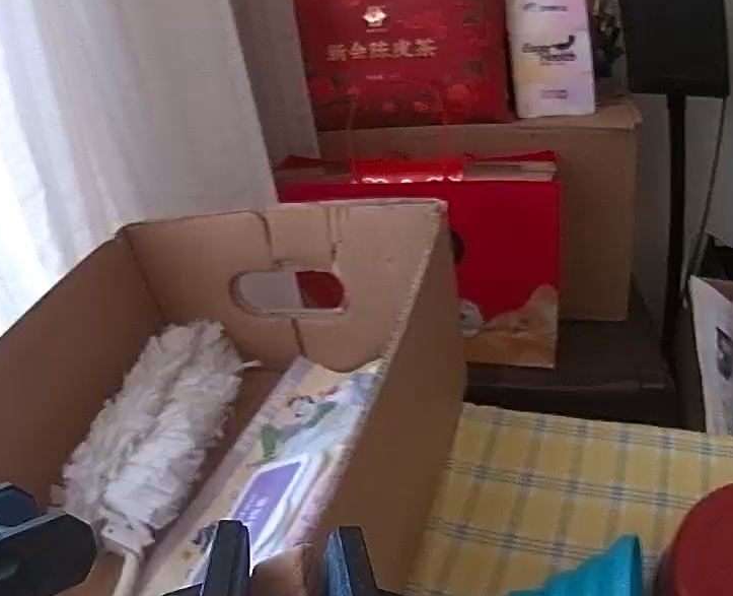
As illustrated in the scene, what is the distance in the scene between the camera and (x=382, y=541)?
254mm

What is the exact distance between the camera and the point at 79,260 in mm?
412

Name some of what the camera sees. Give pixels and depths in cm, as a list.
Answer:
- yellow checked cloth (656, 476): 35.1 cm

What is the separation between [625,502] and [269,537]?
8.37 inches

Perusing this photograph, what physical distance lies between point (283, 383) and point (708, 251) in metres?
0.831

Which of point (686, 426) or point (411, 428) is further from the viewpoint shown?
point (686, 426)

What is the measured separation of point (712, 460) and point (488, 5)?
0.491m

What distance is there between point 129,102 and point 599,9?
2.031 ft

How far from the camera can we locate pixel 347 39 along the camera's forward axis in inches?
25.45

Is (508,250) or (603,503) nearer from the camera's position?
(603,503)

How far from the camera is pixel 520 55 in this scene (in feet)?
2.183

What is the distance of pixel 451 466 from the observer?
38.4 cm

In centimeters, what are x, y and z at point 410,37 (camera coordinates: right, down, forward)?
(5.3, -28.1, 63.1)

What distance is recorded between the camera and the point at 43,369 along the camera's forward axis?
37.2cm

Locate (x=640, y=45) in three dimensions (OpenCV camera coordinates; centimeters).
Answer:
(33.8, -31.2, 66.7)

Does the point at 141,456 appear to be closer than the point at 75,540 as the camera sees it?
No

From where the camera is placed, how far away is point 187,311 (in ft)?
1.569

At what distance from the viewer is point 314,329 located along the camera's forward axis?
17.85 inches
